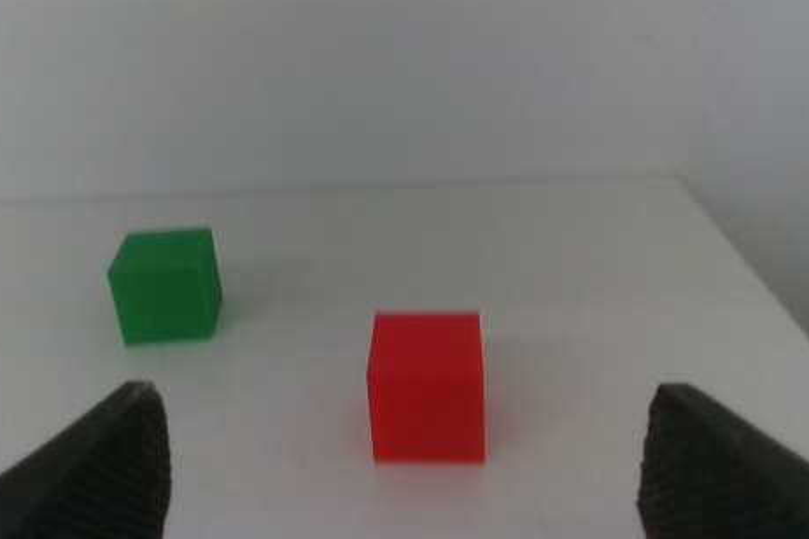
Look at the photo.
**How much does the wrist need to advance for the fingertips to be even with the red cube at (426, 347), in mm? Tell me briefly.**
212 millimeters forward.

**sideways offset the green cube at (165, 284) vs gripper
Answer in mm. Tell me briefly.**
Best guess: 119 millimeters left.

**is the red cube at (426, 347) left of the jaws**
no

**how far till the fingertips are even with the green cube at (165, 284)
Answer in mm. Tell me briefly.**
Roughly 306 millimeters.

